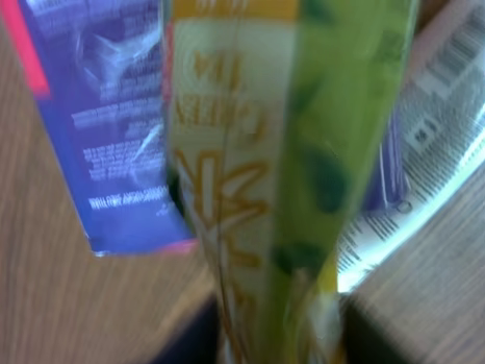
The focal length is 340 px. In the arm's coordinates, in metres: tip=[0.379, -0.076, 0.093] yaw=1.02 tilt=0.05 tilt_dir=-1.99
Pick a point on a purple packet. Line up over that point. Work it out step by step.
Purple packet: pixel (388, 187)
Going straight down, the gripper lands at: (290, 174)
Gap right in the image ≈ 0.041 m
Gap up in the image ≈ 0.013 m (measured in the arm's xy plane; from this camera angle, the point appears below the landing spot)
Image right, in the arm's axes = (cos(yaw), sin(yaw)) = (cos(1.02), sin(1.02)) = (0.523, 0.852)
Image up, in the arm's axes = (-sin(yaw), cos(yaw)) = (-0.852, 0.523)
Move = gap right * image right + gap up * image up = 0.041 * (0.523, 0.852) + 0.013 * (-0.852, 0.523) = (0.010, 0.042) m
Target = tip + move = (0.379, -0.076) + (0.010, 0.042) = (0.389, -0.034) m
Distance to move = sqrt(0.010^2 + 0.042^2) = 0.043 m
Lined up before moving (within 0.02 m)? 0.043 >= 0.02, so no
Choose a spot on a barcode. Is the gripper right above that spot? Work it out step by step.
Barcode: pixel (474, 34)
Going straight down, the gripper lands at: (290, 174)
Gap right in the image ≈ 0.064 m
Gap up in the image ≈ 0.070 m
Image right, in the arm's axes = (cos(yaw), sin(yaw)) = (cos(1.02), sin(1.02)) = (0.523, 0.852)
Image up, in the arm's axes = (-sin(yaw), cos(yaw)) = (-0.852, 0.523)
Move = gap right * image right + gap up * image up = 0.064 * (0.523, 0.852) + 0.070 * (-0.852, 0.523) = (-0.026, 0.091) m
Target = tip + move = (0.379, -0.076) + (-0.026, 0.091) = (0.353, 0.015) m
Distance to move = sqrt((-0.026)^2 + 0.091^2) = 0.095 m
Lined up (within 0.02 m)? 0.095 >= 0.02, so no
